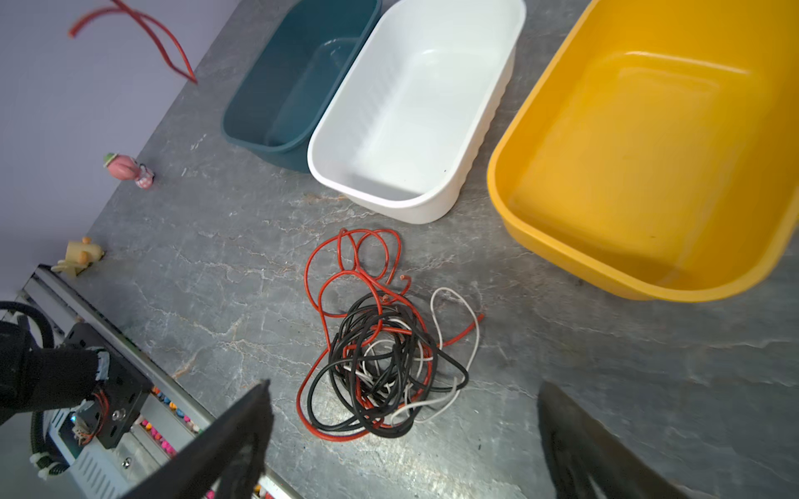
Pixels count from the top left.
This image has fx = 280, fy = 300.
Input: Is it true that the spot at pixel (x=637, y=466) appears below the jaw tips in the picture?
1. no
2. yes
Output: 2
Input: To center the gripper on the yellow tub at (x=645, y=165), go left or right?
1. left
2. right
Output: 2
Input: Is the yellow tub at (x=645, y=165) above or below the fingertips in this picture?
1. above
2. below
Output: 1
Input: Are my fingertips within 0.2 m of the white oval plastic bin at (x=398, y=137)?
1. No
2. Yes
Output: 1
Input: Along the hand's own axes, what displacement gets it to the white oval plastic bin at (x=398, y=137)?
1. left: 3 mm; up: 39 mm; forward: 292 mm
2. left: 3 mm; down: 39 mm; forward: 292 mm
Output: 1
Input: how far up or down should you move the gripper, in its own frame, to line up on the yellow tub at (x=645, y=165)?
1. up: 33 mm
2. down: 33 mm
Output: 1
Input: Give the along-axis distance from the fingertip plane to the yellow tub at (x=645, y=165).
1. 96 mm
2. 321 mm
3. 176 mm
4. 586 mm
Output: 3
